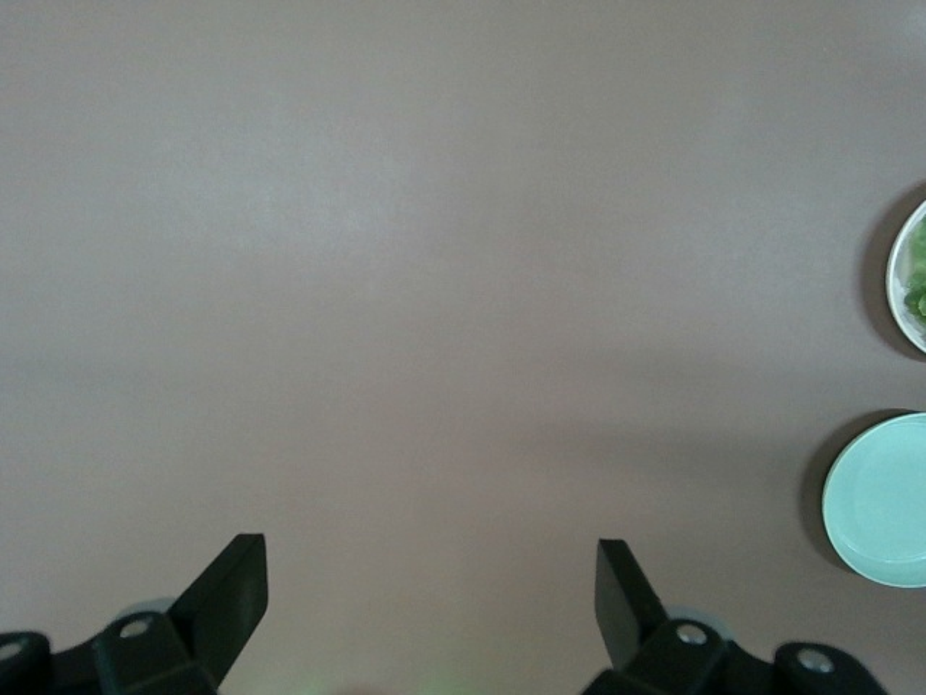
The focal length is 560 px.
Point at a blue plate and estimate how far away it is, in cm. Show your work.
Location: (876, 484)
Edges: (874, 427), (874, 579)
Size in the image = 579 - 427 = 152 px
Actual size ≈ 17.1 cm
Distance from the camera = focal length × actual size / size in the image = 560 × 17.1 / 152 = 63.0 cm
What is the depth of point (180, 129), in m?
0.586
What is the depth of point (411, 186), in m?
0.587
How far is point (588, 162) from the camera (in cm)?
57.7
